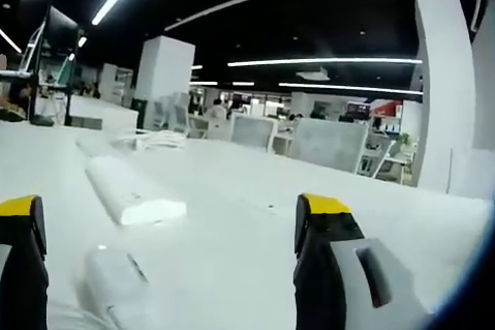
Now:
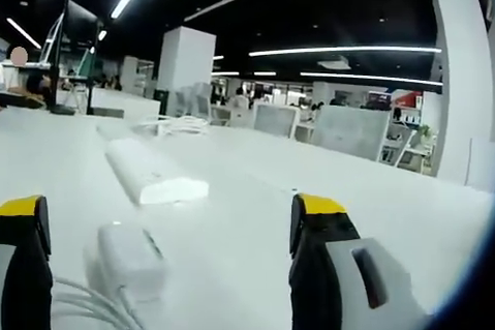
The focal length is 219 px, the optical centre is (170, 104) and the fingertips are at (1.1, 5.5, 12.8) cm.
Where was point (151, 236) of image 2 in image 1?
[134, 260]
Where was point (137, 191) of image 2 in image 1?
[118, 212]
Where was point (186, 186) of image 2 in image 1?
[165, 208]
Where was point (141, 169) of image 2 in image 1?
[121, 189]
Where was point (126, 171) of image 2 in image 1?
[107, 191]
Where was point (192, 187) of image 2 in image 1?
[171, 209]
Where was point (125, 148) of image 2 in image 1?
[105, 166]
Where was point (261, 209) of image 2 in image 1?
[239, 227]
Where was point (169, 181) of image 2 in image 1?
[149, 202]
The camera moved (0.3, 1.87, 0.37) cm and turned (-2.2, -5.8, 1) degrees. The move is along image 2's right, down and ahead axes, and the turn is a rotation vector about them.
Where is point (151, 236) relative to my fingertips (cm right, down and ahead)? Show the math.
Same point in image 1: (134, 260)
Lens distortion: too large to triangulate
Estimated depth ≈ 12.7 cm
Right of the camera ≈ -1.3 cm
Down from the camera ≈ 8.8 cm
Offset = (right, down, depth) - fingertips = (-1.3, 8.8, 12.7) - (1.1, 5.5, 12.8) = (-2.4, 3.3, -0.1) cm
Between the fingers? no
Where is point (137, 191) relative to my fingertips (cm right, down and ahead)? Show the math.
Same point in image 1: (118, 212)
Lens distortion: too large to triangulate
Estimated depth ≈ 24.0 cm
Right of the camera ≈ -3.9 cm
Down from the camera ≈ 10.2 cm
Offset = (right, down, depth) - fingertips = (-3.9, 10.2, 24.0) - (1.1, 5.5, 12.8) = (-5.0, 4.7, 11.2) cm
Between the fingers? no
